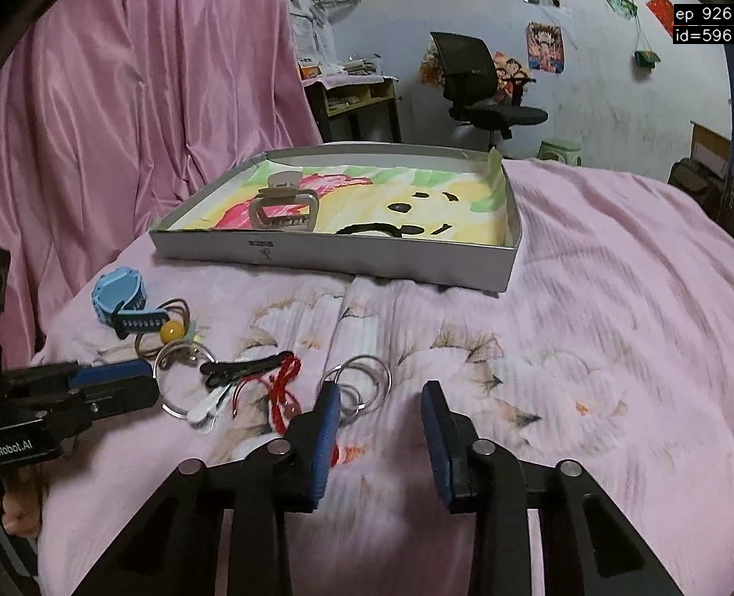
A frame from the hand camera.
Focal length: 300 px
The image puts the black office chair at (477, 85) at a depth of 128.4 centimetres.
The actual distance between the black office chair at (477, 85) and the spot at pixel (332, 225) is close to 163.6 centimetres.
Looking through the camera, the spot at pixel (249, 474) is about 6.3 centimetres away.
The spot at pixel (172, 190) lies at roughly 74.2 centimetres from the camera.
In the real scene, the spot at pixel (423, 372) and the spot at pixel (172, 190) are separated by 94.4 centimetres, point to point.
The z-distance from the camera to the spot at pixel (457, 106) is 138.6 centimetres.
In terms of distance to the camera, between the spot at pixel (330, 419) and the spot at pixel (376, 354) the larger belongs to the spot at pixel (376, 354).
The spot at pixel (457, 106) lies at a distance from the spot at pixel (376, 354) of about 173.2 centimetres.
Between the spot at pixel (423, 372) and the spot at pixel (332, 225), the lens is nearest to the spot at pixel (423, 372).
